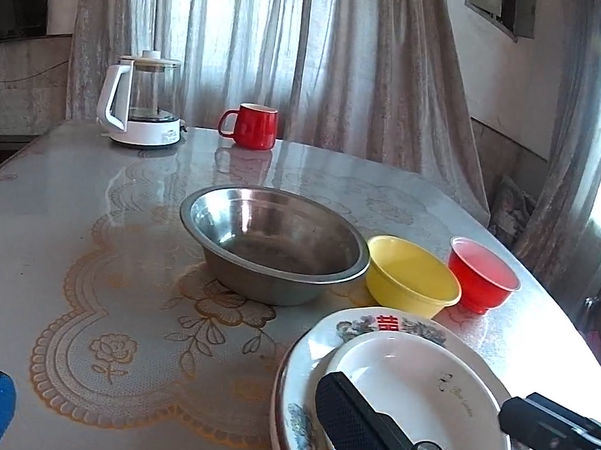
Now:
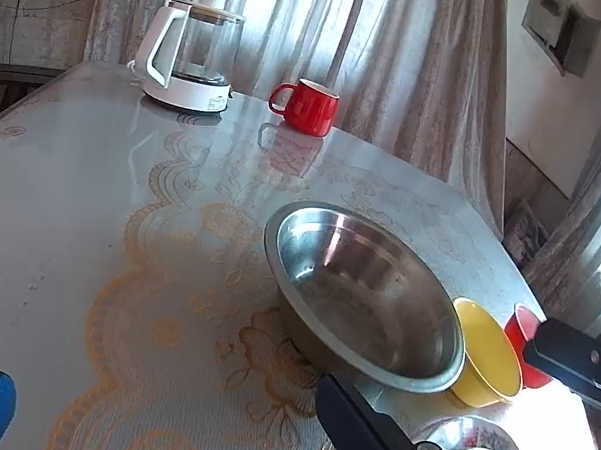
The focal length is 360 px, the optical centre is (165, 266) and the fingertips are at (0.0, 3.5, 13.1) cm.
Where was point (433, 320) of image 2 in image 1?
[339, 241]
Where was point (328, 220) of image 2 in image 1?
[235, 196]
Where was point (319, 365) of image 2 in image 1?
[240, 291]
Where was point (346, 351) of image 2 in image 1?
[251, 264]
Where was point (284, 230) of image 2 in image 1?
[198, 208]
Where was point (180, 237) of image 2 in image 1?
[132, 228]
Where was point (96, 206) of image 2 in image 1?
[71, 217]
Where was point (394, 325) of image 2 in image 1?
[306, 254]
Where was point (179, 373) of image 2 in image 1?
[128, 301]
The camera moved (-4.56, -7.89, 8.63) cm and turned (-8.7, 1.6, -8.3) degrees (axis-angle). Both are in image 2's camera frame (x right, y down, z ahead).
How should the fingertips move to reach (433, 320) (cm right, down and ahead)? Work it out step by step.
Same point in image 1: (339, 241)
Lens distortion: too large to triangulate
Estimated depth ≈ 21.8 cm
Right of the camera ≈ 20.5 cm
Down from the camera ≈ 4.1 cm
Offset = (right, down, depth) − fingertips = (20.5, 4.1, 21.8) − (0.0, 3.5, 13.1) = (20.5, 0.6, 8.7) cm
Between the fingers? no
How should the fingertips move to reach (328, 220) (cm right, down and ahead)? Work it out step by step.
Same point in image 1: (235, 196)
Lens distortion: too large to triangulate
Estimated depth ≈ 25.4 cm
Right of the camera ≈ 12.5 cm
Down from the camera ≈ -3.5 cm
Offset = (right, down, depth) − fingertips = (12.5, -3.5, 25.4) − (0.0, 3.5, 13.1) = (12.5, -7.0, 12.3) cm
Between the fingers? no
